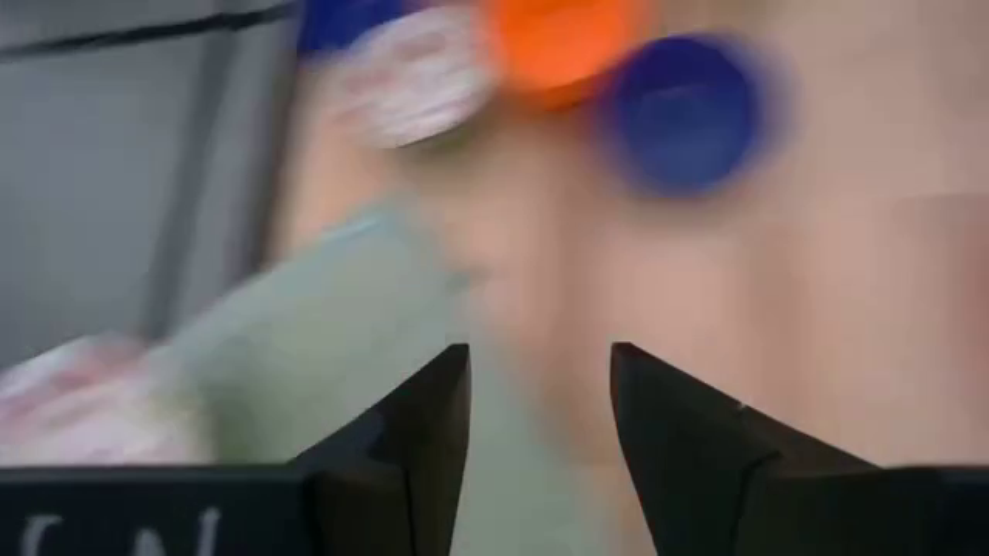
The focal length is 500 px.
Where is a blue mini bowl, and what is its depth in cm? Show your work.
Position in the image: (682, 107)
Endpoints: (644, 48), (726, 175)
Size in the image = √((726 − 644)² + (175 − 48)²) = 151 px
Real size ≈ 10.9 cm
Distance = focal length × real size / size in the image = 500 × 10.9 / 151 = 36.1 cm
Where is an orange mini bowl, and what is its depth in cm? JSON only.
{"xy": [561, 39], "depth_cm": 39.5}
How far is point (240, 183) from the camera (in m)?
0.455
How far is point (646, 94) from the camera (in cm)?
37.7
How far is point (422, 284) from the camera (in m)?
0.393
